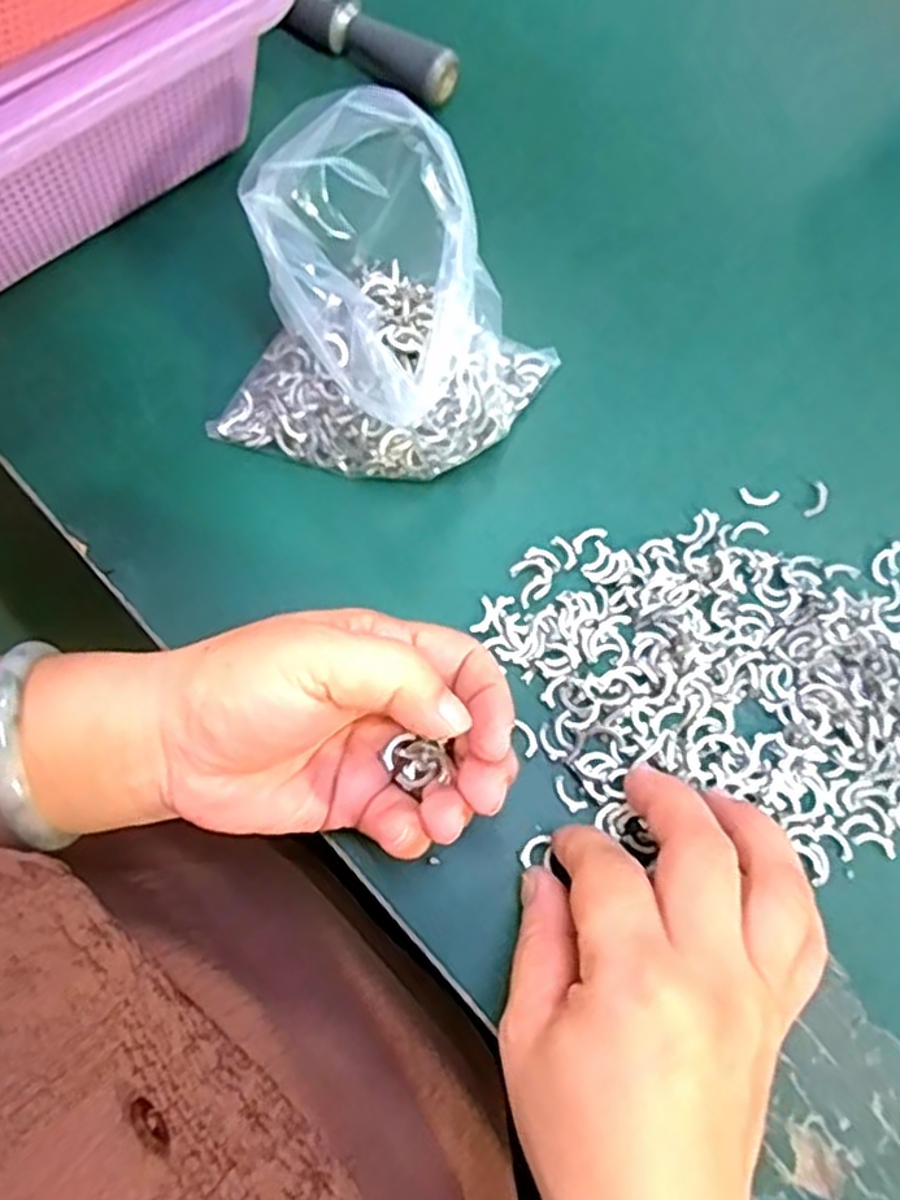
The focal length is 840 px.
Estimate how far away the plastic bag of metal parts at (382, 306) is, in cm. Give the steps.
Endpoints: (385, 87), (385, 480)
Real size ~ 14.7 cm
Size in the image = 480 - 87 = 393 px
Distance = focal length * real size / size in the image = 840 * 14.7 / 393 = 31.4 cm
